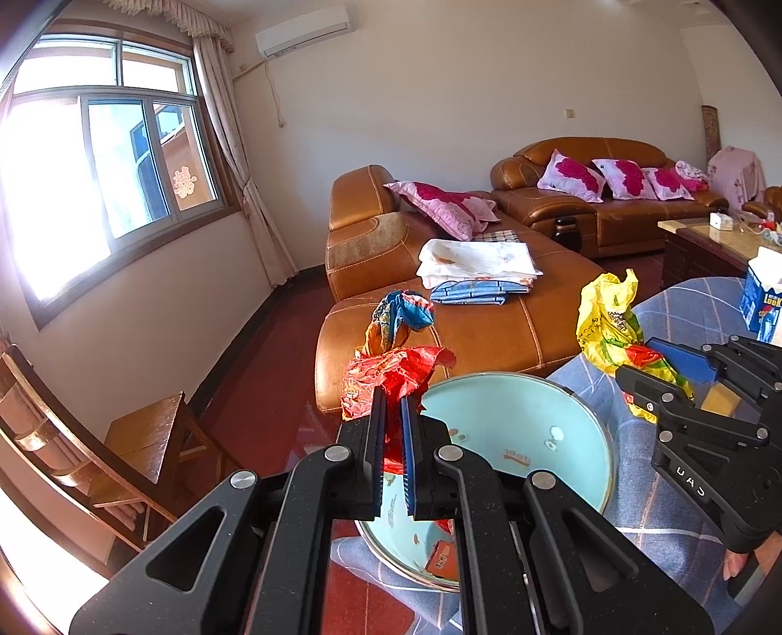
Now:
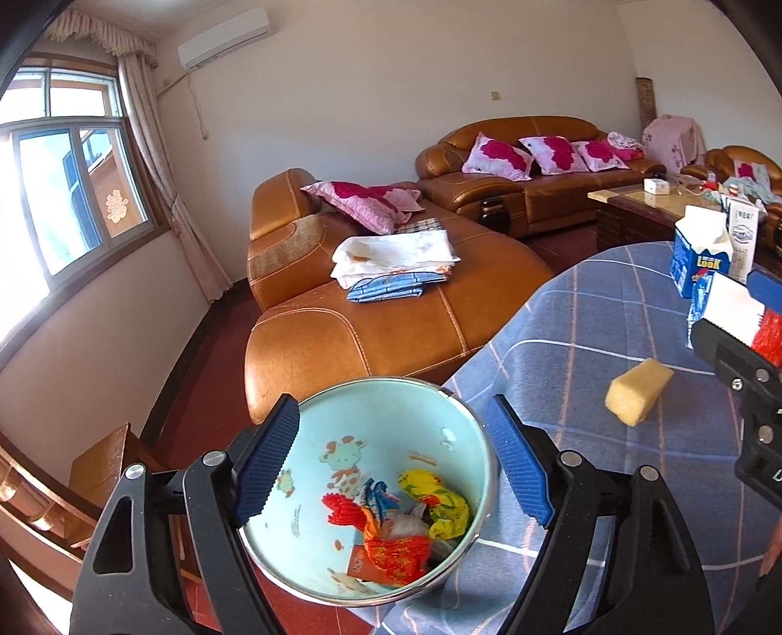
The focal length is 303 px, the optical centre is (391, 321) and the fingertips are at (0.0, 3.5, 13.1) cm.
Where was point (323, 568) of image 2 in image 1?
[410, 560]
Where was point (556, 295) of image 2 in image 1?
[652, 315]
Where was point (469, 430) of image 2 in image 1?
[585, 429]
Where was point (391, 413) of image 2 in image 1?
[502, 410]
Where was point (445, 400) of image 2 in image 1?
[566, 398]
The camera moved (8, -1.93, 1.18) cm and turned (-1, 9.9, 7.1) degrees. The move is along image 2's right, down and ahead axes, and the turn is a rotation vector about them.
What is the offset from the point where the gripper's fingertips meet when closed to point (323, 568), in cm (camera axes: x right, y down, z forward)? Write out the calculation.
In image 1: (410, 560)
Lens distortion: too large to triangulate
Estimated depth: about 23.3 cm
Right of the camera: about -7.2 cm
Down from the camera: about 26.2 cm
Offset = (right, down, depth) - fingertips = (-7.2, 26.2, 23.3) - (0.0, 3.5, 13.1) = (-7.2, 22.7, 10.2) cm
Between the fingers? no
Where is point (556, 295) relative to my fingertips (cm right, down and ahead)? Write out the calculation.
In image 1: (652, 315)
Lens distortion: too large to triangulate
Estimated depth: about 30.6 cm
Right of the camera: about 18.8 cm
Down from the camera: about -2.9 cm
Offset = (right, down, depth) - fingertips = (18.8, -2.9, 30.6) - (0.0, 3.5, 13.1) = (18.8, -6.4, 17.5) cm
Between the fingers? no
